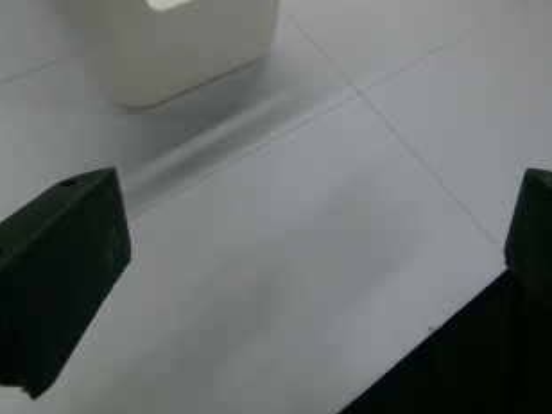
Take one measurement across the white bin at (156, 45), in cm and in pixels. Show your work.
Physical size: about 8.2 cm
Edges: (79, 52), (264, 52)
Apparent size = 264 - 79 = 185 px
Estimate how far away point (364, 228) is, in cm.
16.9
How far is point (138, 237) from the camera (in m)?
0.157
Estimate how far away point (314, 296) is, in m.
0.155
